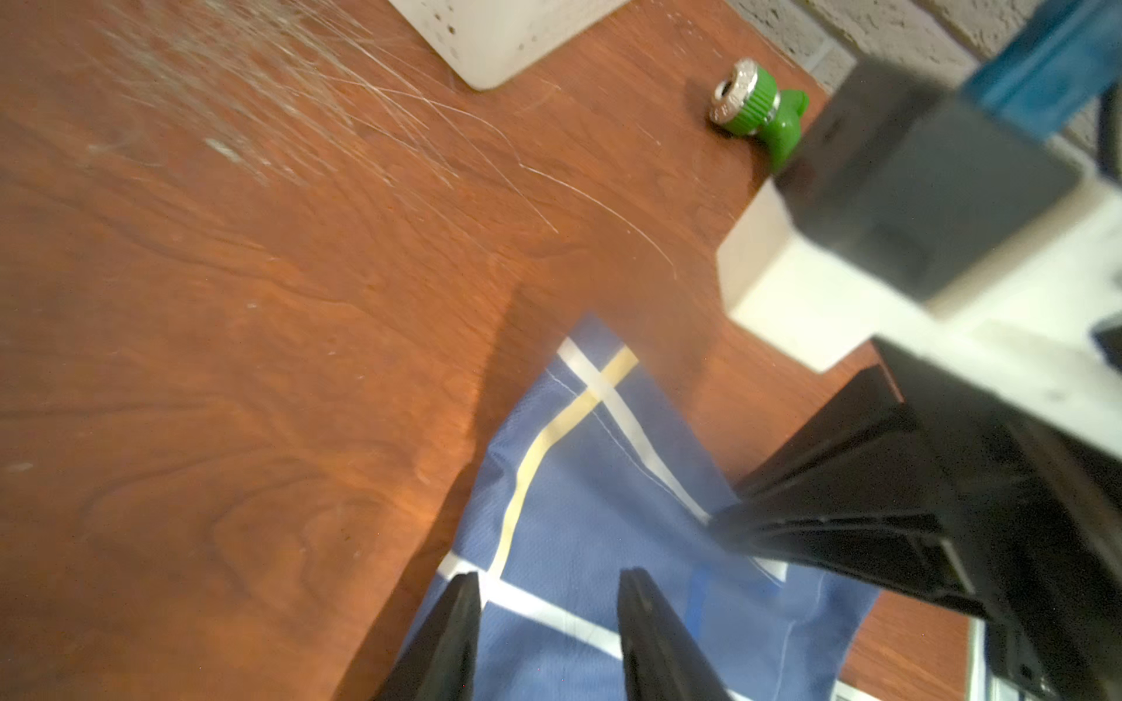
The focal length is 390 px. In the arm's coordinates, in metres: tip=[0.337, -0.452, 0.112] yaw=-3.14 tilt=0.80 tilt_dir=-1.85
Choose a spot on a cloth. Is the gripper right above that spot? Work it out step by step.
Cloth: at (598, 492)
Going straight down, the gripper lands at: (501, 532)
Offset right in the picture: about 0.049 m
Offset up in the picture: about 0.015 m
Picture right, in the arm's axes = (cos(yaw), sin(yaw)) = (cos(-3.14), sin(-3.14)) = (-1.000, -0.002)
Picture up, in the arm's axes = (-sin(yaw), cos(yaw)) = (0.002, -1.000)
Move = offset right * picture right + offset up * picture up = 0.049 * (-1.000, -0.002) + 0.015 * (0.002, -1.000) = (-0.049, -0.015) m
Target = tip + move = (0.337, -0.452) + (-0.049, -0.015) = (0.288, -0.467) m
Length of the move = sqrt((-0.049)^2 + (-0.015)^2) = 0.051 m
Lined up (within 0.02 m)? 0.051 >= 0.02, so no
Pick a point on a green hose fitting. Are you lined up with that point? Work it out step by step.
Green hose fitting: at (754, 110)
Going straight down, the gripper lands at: (501, 532)
Offset right in the picture: about 0.161 m
Offset up in the picture: about 0.247 m
Picture right, in the arm's axes = (cos(yaw), sin(yaw)) = (cos(-3.14), sin(-3.14)) = (-1.000, -0.002)
Picture up, in the arm's axes = (-sin(yaw), cos(yaw)) = (0.002, -1.000)
Move = offset right * picture right + offset up * picture up = 0.161 * (-1.000, -0.002) + 0.247 * (0.002, -1.000) = (-0.161, -0.247) m
Target = tip + move = (0.337, -0.452) + (-0.161, -0.247) = (0.176, -0.699) m
Length of the move = sqrt((-0.161)^2 + (-0.247)^2) = 0.295 m
Lined up (within 0.02 m)? 0.295 >= 0.02, so no
